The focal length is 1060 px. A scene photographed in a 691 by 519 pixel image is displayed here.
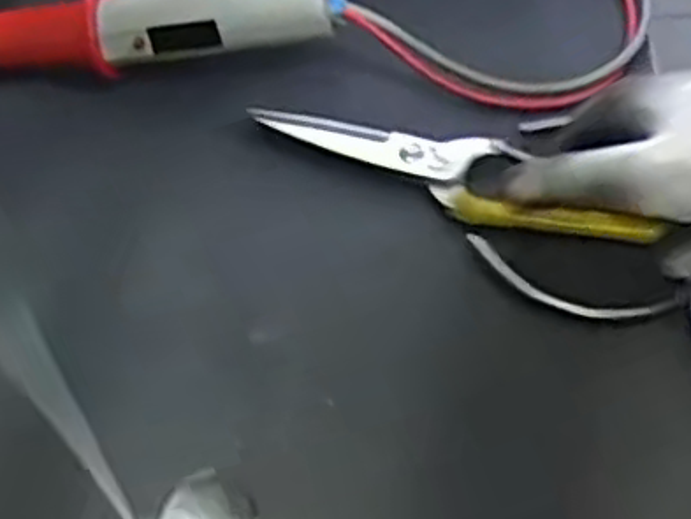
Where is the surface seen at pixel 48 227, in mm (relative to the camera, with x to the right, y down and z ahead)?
(-126, -13, 456)

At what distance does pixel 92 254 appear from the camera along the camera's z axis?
43.8cm

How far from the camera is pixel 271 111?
469 millimetres

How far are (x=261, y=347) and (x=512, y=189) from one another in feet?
0.370

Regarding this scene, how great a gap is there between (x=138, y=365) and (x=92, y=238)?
0.235 feet

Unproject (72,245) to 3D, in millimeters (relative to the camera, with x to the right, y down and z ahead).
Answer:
(-113, -6, 445)

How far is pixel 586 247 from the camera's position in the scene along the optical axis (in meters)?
0.410

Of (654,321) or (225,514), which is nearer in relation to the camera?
(225,514)

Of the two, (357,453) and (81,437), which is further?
(357,453)

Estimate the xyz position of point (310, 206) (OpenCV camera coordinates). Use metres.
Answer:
(-0.014, -0.022, 0.435)

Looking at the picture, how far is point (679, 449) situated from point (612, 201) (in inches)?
3.50

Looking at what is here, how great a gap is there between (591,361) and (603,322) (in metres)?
0.018

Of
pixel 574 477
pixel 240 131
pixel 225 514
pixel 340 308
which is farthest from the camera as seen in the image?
pixel 240 131

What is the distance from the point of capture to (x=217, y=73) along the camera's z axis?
48.9 centimetres

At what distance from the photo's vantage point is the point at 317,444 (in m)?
0.378

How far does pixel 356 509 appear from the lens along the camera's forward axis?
362 mm

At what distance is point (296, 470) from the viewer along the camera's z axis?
0.372 meters

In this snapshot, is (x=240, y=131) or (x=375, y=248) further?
(x=240, y=131)

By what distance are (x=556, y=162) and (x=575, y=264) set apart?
4.4 cm

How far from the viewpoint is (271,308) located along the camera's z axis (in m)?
0.412

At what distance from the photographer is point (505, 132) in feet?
1.492

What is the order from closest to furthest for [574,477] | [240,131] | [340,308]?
[574,477]
[340,308]
[240,131]

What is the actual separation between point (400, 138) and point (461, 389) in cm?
12.2
